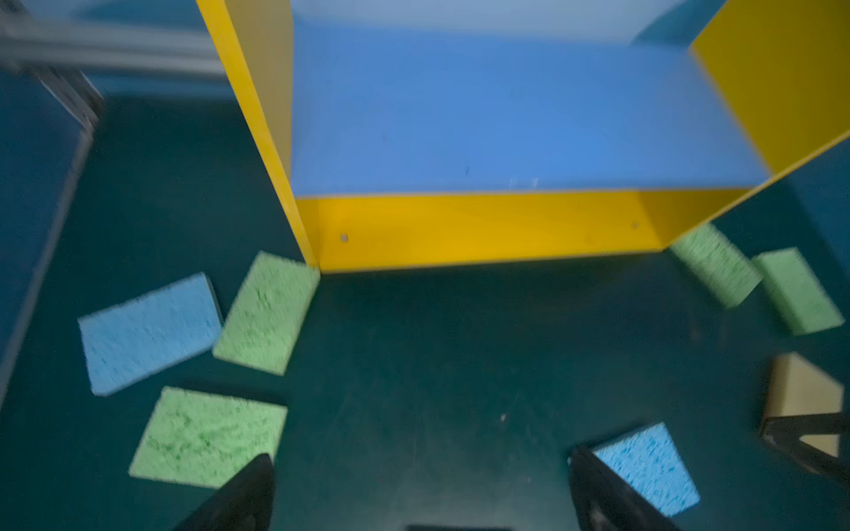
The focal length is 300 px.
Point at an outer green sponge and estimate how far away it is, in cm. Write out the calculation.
Location: (267, 314)
Opposite edges: (234, 301), (300, 326)
Size in the image = √((300 - 234)² + (326 - 301)²) = 71 px
Actual size ≈ 7.4 cm
Distance from the camera = focal length · actual size / size in the image = 300 · 7.4 / 71 = 31.3 cm
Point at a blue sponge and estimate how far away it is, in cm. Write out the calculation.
Location: (140, 336)
Opposite edges: (136, 298), (163, 368)
Size in the image = √((163 - 136)² + (368 - 298)²) = 75 px
Actual size ≈ 7.7 cm
Distance from the camera = focal length · actual size / size in the image = 300 · 7.7 / 75 = 30.8 cm
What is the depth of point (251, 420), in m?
0.282
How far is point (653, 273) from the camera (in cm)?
43.2
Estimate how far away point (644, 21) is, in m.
0.409
